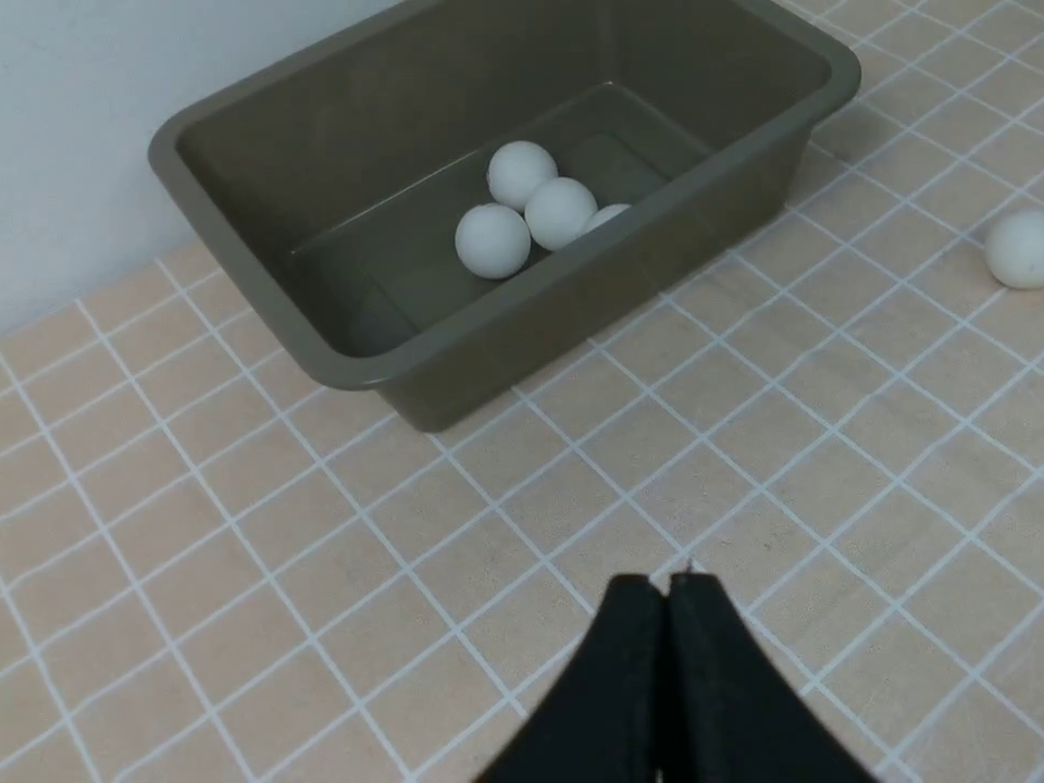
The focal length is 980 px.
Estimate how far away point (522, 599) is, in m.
0.42
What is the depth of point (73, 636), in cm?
43.1
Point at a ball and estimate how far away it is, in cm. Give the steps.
Pixel: (492, 243)
Endpoints: (455, 241), (530, 241)
Size in pixels = 530 - 455 = 75 px
Actual size ≈ 3.9 cm
Depth = focal length × actual size / size in pixels = 980 × 3.9 / 75 = 51.0 cm
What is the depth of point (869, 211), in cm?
55.1
